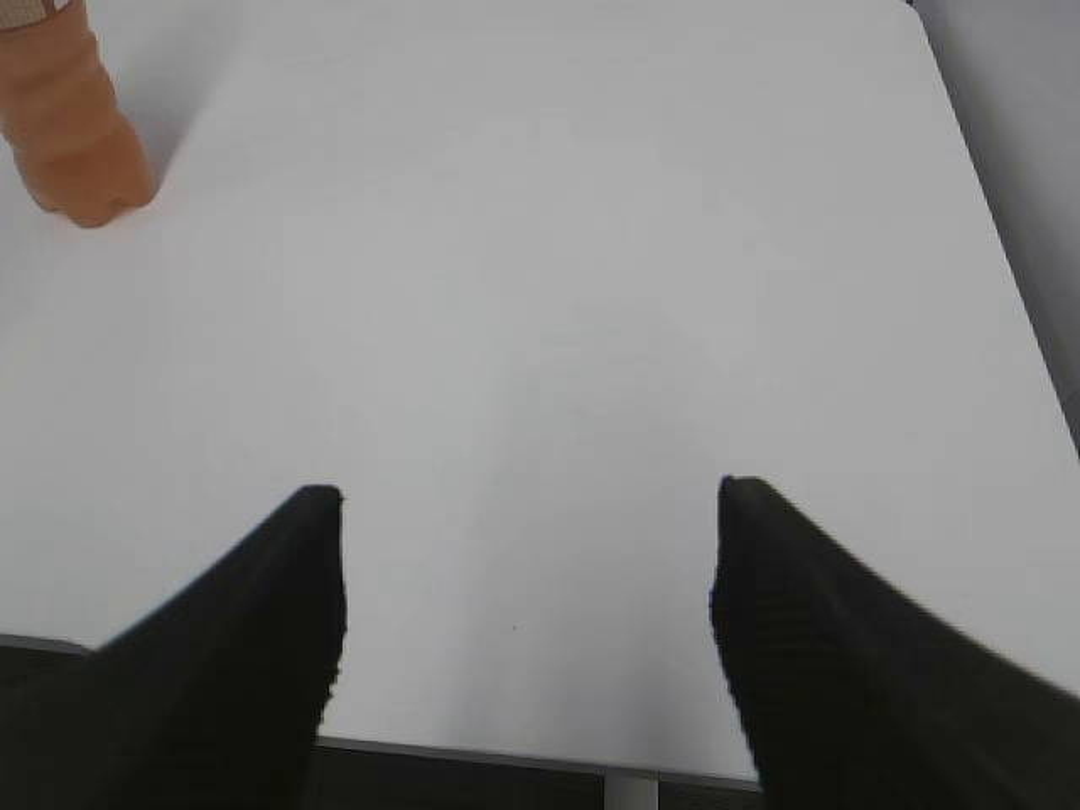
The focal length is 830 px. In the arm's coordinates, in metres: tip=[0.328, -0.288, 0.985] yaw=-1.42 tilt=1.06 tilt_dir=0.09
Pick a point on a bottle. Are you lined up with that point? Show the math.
Bottle: at (80, 159)
Going straight down, the gripper lands at: (464, 803)
Offset right in the picture ≈ -0.202 m
Offset up in the picture ≈ 0.284 m
Picture right, in the arm's axes = (cos(yaw), sin(yaw)) = (cos(-1.42), sin(-1.42)) = (0.150, -0.989)
Picture up, in the arm's axes = (-sin(yaw), cos(yaw)) = (0.989, 0.150)
Move = offset right * picture right + offset up * picture up = -0.202 * (0.150, -0.989) + 0.284 * (0.989, 0.150) = (0.251, 0.242) m
Goal = tip + move = (0.328, -0.288) + (0.251, 0.242) = (0.579, -0.046) m
Distance to move = sqrt(0.251^2 + 0.242^2) = 0.349 m
Lined up (within 0.02 m)? 0.349 >= 0.02, so no
